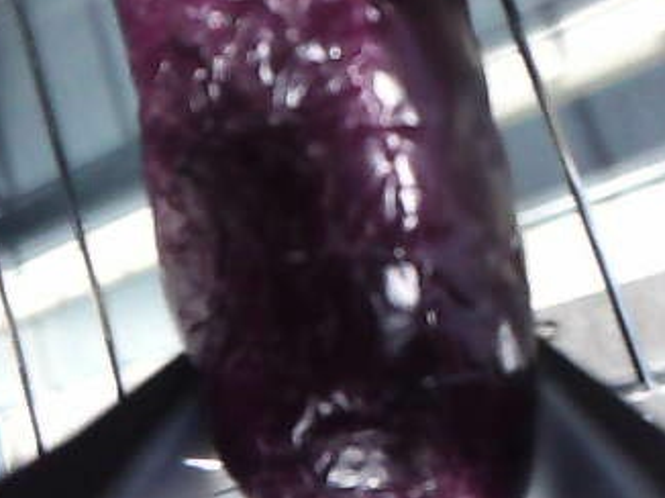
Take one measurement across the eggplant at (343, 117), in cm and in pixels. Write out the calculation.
Real size ≈ 3.9 cm
Edges: (143, 155), (486, 91)
Size in the image = √((486 - 143)² + (155 - 91)²) = 349 px
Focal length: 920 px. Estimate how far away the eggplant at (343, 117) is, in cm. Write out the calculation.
Depth = focal length · real size / size in the image = 920 · 3.9 / 349 = 10.3 cm
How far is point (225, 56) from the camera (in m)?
0.094
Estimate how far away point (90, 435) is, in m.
0.096
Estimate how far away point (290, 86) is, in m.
0.093
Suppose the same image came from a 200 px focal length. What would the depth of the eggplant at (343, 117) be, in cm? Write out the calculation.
Depth = focal length · real size / size in the image = 200 · 3.9 / 349 = 2.2 cm
